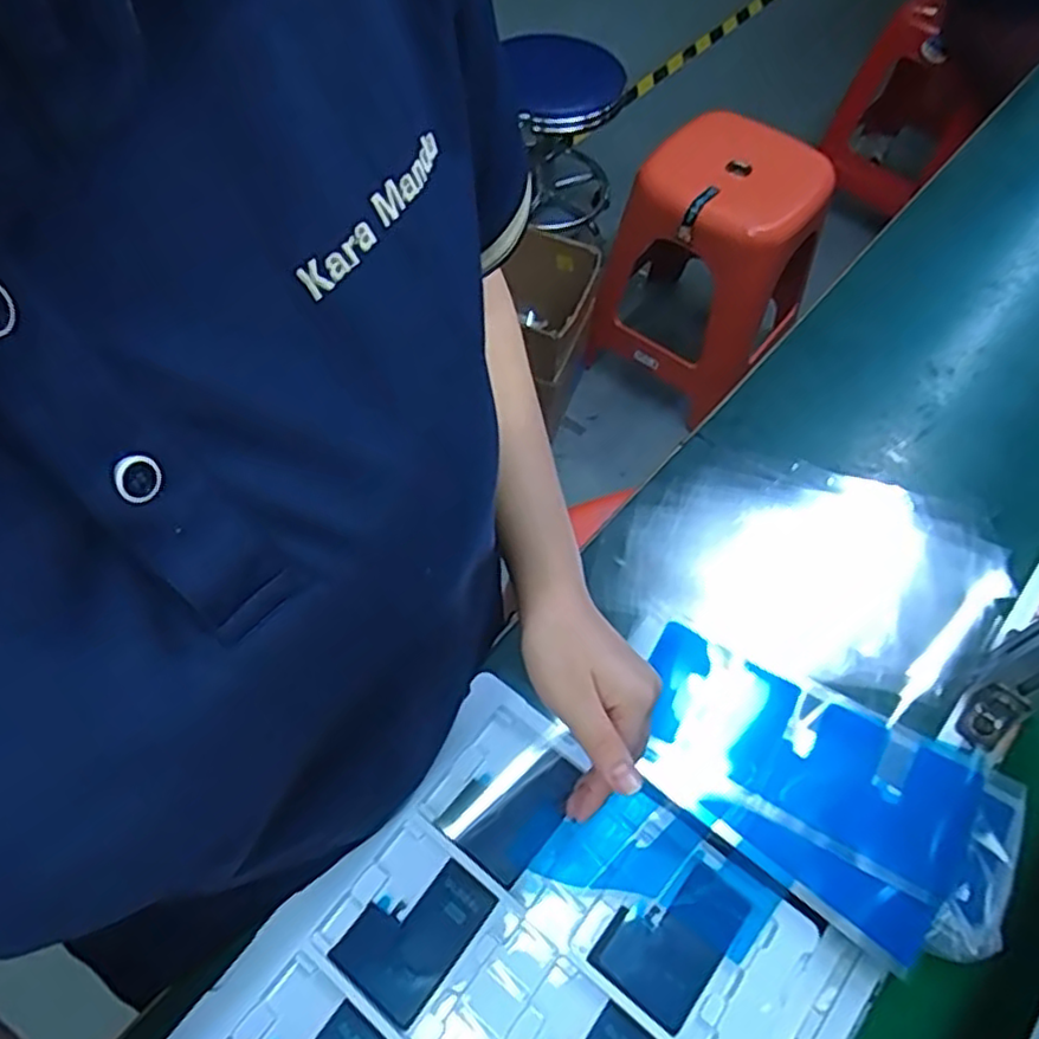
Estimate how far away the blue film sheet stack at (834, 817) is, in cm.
52.0
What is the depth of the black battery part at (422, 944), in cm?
48.8
